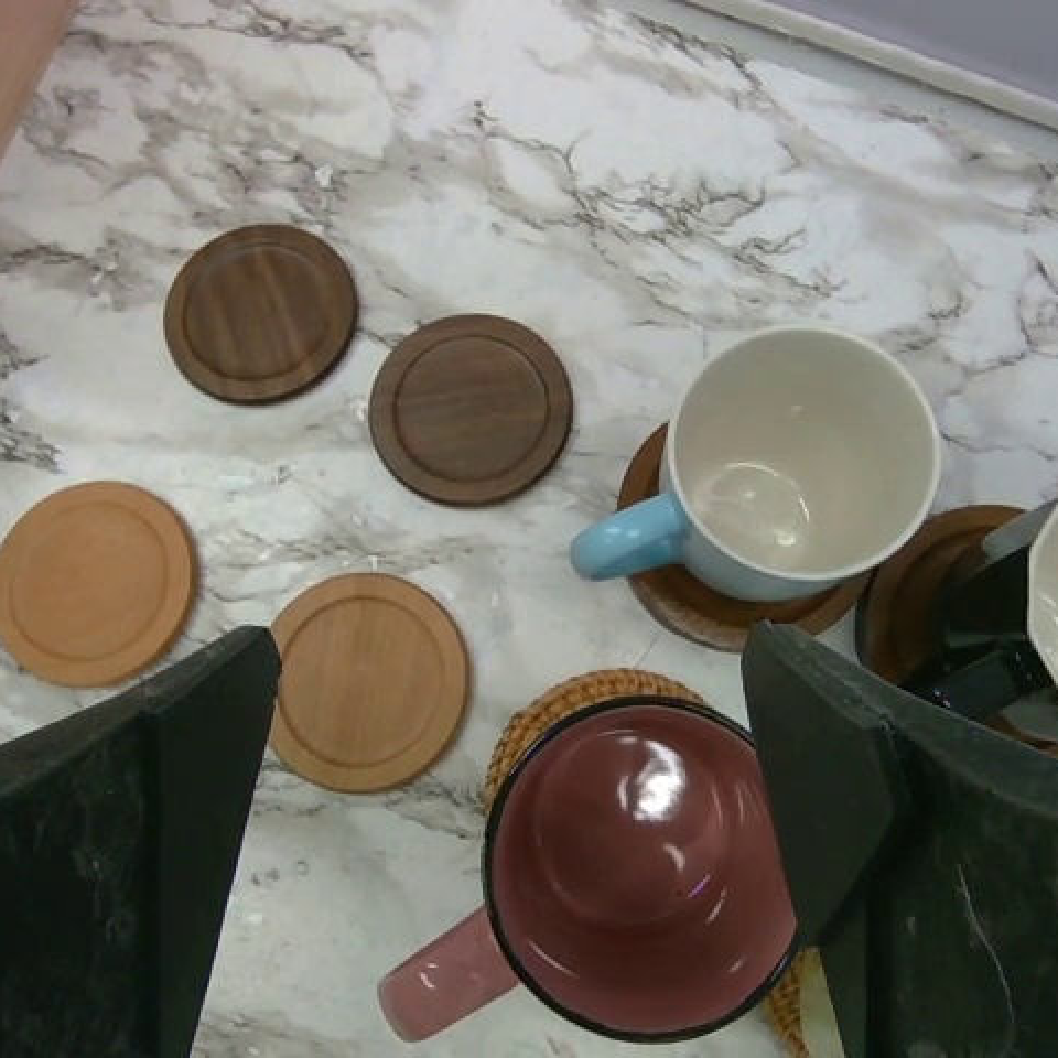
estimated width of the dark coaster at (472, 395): 88 millimeters
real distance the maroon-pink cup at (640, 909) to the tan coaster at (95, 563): 268 millimeters
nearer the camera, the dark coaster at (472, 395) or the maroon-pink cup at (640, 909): the maroon-pink cup
